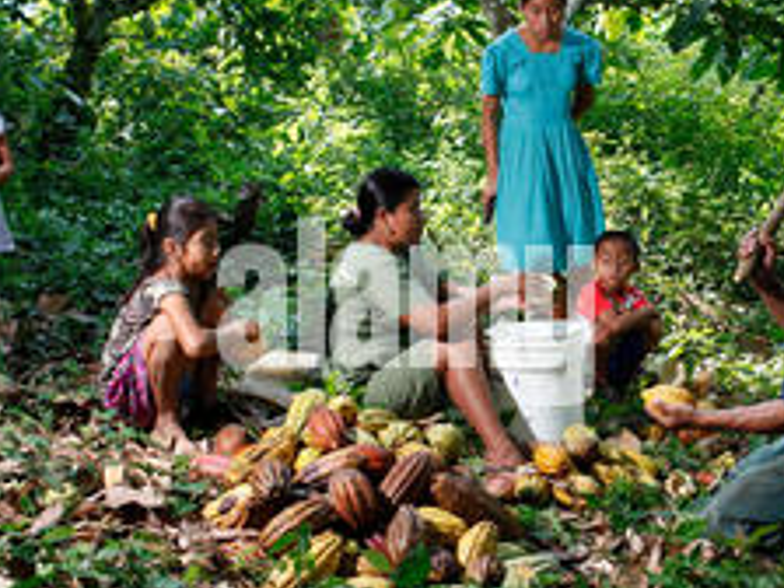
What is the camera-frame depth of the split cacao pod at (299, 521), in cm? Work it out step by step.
Edge pixels: (258, 537), (329, 506)
Actual size across the view ≈ 22.5 cm
Apparent size = sqrt((329 - 258)^2 + (537 - 506)^2) = 77 px
Focal length ≈ 1030 px
Distance from the camera = focal length * actual size / apparent size = 1030 * 22.5 / 77 = 301.0 cm
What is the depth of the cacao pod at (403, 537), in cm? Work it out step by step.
Edge pixels: (412, 506), (395, 568)
Actual size across the view ≈ 18.4 cm
Apparent size = sqrt((412 - 395)^2 + (568 - 506)^2) = 64 px
Distance from the camera = focal length * actual size / apparent size = 1030 * 18.4 / 64 = 296.1 cm
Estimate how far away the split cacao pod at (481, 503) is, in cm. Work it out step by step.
Edge pixels: (432, 478), (520, 533)
Actual size across the view ≈ 31.2 cm
Apparent size = sqrt((520 - 432)^2 + (533 - 478)^2) = 104 px
Distance from the camera = focal length * actual size / apparent size = 1030 * 31.2 / 104 = 309.0 cm
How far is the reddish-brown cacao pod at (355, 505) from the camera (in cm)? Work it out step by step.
Edge pixels: (353, 468), (353, 534)
Actual size across the view ≈ 19.5 cm
Apparent size = 534 - 468 = 66 px
Distance from the camera = focal length * actual size / apparent size = 1030 * 19.5 / 66 = 304.3 cm
